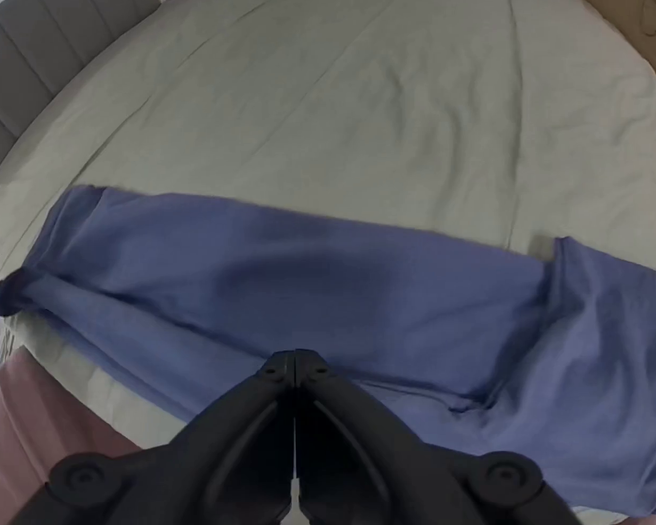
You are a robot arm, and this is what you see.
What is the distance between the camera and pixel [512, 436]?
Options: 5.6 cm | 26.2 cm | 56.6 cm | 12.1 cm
12.1 cm
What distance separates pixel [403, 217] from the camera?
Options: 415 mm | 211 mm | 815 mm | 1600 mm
211 mm
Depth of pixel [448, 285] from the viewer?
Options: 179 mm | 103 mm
179 mm
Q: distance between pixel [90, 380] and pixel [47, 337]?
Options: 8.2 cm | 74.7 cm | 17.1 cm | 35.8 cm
8.2 cm
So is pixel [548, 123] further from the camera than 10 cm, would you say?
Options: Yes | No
Yes
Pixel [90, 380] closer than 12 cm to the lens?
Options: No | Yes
No
